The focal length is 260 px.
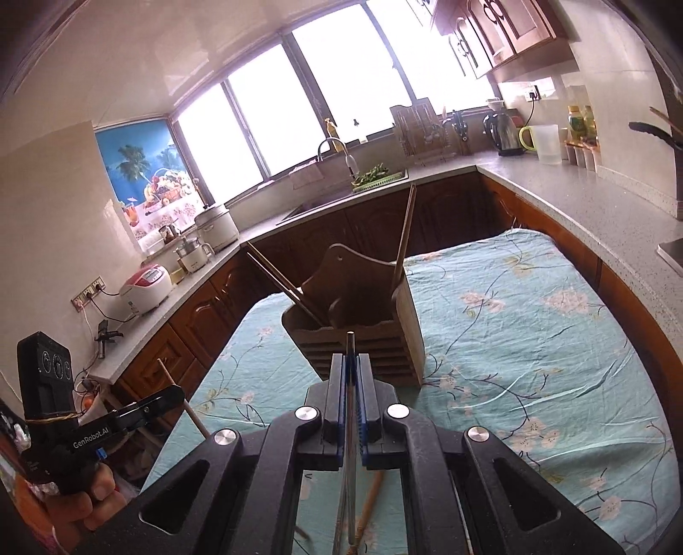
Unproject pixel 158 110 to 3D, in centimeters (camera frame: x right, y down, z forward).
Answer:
(-163.5, -157.8, 140.7)

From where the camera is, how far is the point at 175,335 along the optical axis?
3.176 ft

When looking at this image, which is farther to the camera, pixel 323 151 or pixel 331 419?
pixel 323 151

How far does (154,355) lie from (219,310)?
1.457 feet

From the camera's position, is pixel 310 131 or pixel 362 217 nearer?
pixel 362 217

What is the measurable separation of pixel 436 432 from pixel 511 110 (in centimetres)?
187.0

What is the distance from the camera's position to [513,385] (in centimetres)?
23.5

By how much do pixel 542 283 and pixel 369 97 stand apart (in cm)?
169.0

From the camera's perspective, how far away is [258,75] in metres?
1.392

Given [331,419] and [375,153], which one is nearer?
[331,419]

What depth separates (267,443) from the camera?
0.199 ft

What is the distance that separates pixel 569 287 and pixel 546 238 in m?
0.187

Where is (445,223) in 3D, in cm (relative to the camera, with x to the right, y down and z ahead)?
(46.6, -32.5, 114.6)

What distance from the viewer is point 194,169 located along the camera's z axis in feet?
6.084

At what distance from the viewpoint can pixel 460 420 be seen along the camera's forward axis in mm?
237

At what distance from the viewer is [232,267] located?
1.384 meters

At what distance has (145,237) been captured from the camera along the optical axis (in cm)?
136.0
